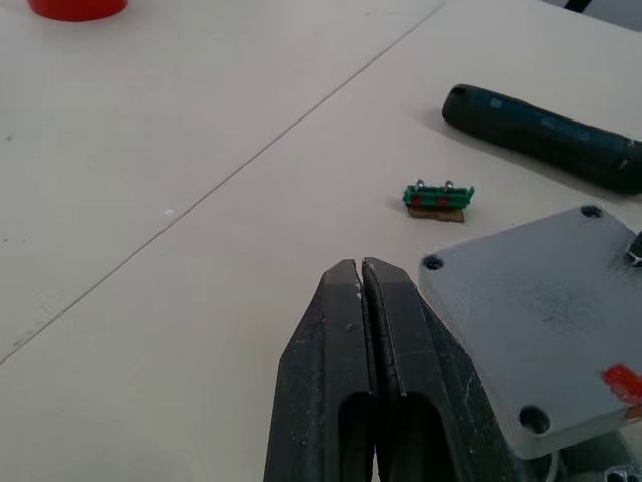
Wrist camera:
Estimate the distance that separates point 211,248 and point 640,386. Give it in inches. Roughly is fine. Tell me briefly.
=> The real-world distance between point 211,248 and point 640,386 is approximately 8 inches.
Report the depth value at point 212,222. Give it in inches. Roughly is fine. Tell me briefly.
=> The z-distance from the camera to point 212,222 is 10 inches.
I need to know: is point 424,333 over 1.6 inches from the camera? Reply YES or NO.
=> YES.
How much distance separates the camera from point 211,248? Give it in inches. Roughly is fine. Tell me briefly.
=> The z-distance from the camera to point 211,248 is 9 inches.
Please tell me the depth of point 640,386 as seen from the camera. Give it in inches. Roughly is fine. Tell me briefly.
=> The depth of point 640,386 is 5 inches.
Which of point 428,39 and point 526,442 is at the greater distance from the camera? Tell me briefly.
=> Of the pair point 428,39 and point 526,442, the one farther out is point 428,39.
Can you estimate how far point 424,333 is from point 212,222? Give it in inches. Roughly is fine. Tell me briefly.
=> Measured point to point, point 212,222 and point 424,333 are 8 inches apart.
